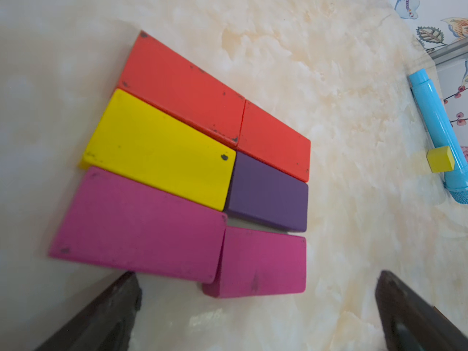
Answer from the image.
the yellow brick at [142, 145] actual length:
0.059 m
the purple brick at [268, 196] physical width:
0.030 m
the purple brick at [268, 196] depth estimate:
0.136 m
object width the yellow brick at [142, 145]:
0.029 m
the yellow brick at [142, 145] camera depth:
0.097 m
